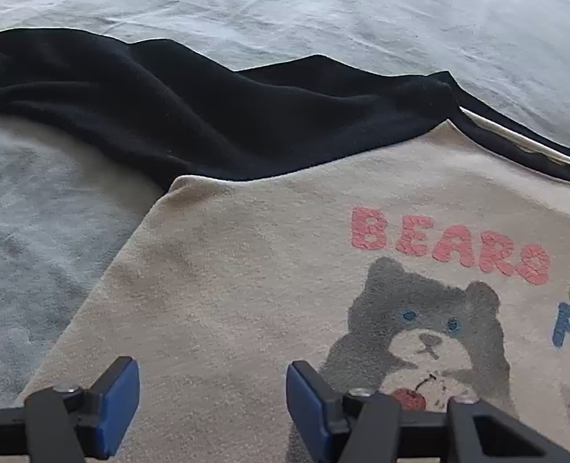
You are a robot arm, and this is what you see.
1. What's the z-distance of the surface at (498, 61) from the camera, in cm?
It's about 38.5 cm away.
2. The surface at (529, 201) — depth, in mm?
Depth: 255 mm.
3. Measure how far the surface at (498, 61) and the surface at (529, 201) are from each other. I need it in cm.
Looks like 19.3 cm.
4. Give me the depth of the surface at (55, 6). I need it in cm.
About 41.4 cm from the camera.
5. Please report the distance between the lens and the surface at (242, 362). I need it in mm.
Estimated at 182 mm.
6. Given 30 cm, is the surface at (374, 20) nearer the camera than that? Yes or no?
No
